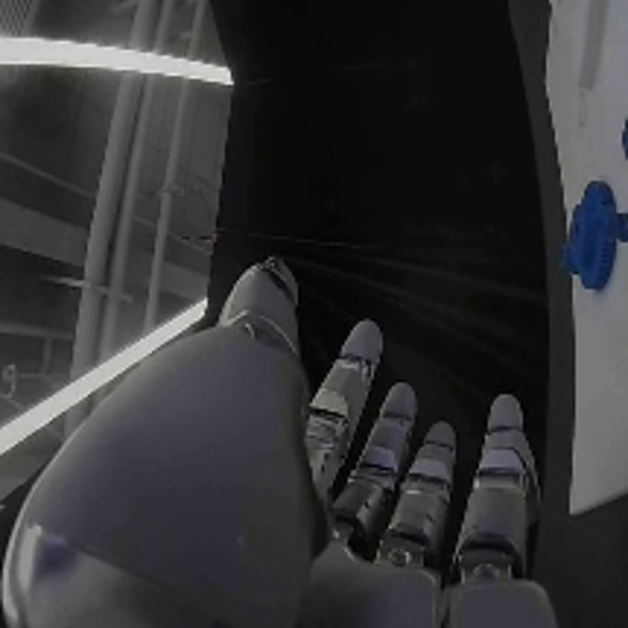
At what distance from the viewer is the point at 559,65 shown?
0.311 m

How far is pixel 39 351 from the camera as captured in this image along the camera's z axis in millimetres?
2157

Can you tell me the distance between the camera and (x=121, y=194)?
83.37 inches

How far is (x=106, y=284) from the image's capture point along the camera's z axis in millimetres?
2100

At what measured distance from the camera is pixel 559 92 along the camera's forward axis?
0.322m
